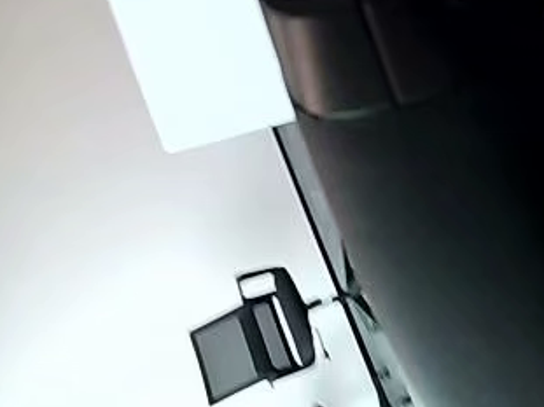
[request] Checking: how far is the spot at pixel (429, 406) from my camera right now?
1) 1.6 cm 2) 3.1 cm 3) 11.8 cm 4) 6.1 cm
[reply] 4) 6.1 cm
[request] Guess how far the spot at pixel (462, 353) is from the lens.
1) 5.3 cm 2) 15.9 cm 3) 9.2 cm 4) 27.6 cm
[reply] 1) 5.3 cm
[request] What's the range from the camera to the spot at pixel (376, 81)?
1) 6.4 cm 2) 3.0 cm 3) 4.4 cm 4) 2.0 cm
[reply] 3) 4.4 cm
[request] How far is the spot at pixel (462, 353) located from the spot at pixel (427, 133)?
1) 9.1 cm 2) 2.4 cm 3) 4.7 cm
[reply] 2) 2.4 cm
